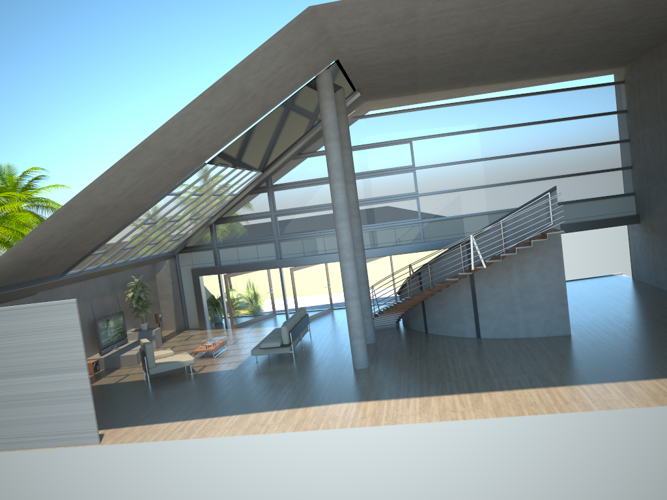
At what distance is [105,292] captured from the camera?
18.4 meters

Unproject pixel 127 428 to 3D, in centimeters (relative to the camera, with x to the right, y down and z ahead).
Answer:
(-408, 355, 1145)

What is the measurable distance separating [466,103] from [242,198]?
8.24 m

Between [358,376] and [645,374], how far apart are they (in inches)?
225

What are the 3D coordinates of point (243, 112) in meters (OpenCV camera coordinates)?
(-1.88, -2.90, 12.15)

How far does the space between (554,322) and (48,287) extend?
12397 millimetres

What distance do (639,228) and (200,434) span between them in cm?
1586

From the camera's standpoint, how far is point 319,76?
42.8 feet

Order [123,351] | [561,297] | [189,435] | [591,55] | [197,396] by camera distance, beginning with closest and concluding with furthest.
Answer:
[189,435] < [197,396] < [561,297] < [591,55] < [123,351]

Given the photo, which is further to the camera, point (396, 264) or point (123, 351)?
point (396, 264)

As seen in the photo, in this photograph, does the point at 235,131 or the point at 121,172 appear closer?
the point at 121,172

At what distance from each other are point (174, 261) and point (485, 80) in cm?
1261

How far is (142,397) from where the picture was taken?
13.5 m

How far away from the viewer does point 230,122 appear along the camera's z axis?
12.2 metres

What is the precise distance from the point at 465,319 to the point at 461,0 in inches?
314

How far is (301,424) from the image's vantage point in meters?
10.5

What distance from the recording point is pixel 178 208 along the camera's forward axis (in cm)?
1573

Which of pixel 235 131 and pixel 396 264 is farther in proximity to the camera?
pixel 396 264

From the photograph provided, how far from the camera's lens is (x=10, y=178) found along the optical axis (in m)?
24.1

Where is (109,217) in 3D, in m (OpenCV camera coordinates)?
(-4.95, -0.71, 12.74)

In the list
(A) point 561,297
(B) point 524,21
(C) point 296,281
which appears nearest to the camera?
(B) point 524,21

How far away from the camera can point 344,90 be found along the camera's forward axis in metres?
15.8

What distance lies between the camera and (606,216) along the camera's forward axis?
63.6 feet
